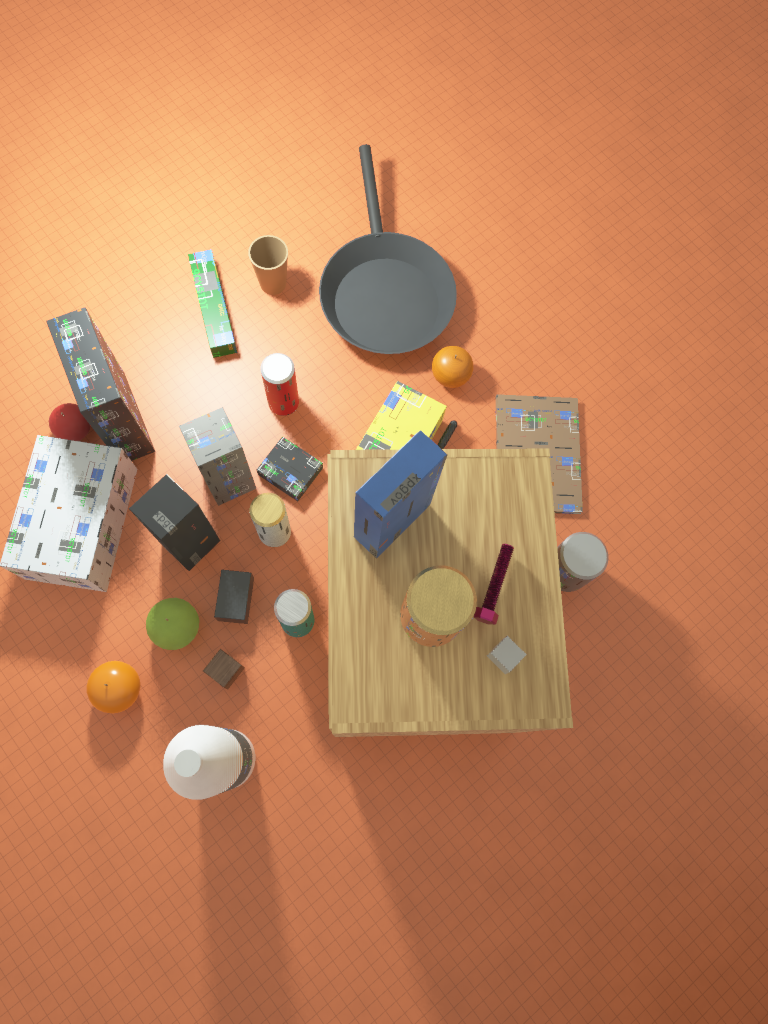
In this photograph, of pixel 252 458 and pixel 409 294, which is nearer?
pixel 252 458

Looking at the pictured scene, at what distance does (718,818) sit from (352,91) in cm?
144.9

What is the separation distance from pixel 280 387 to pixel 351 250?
0.337 m

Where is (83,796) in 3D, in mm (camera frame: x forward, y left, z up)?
(1194, 445, -421)

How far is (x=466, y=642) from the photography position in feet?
3.088

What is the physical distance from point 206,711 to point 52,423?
1.716 feet

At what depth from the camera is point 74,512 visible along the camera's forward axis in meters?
1.211

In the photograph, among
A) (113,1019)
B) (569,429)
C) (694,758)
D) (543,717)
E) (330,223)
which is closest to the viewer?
(543,717)

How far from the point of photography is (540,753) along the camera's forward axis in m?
1.241

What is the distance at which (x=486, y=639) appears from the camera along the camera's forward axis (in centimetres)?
94.3

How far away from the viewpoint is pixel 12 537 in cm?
119.6

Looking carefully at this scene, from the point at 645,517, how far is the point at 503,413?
0.296 meters

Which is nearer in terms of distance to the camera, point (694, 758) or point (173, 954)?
point (173, 954)

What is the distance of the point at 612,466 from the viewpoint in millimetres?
1379

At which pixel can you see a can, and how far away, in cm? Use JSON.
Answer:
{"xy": [270, 519], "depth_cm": 118.7}

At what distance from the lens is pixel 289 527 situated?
4.207 ft

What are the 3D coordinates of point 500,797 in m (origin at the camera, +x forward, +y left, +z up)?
(1.220, -0.176, -0.432)

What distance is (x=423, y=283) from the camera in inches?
57.37
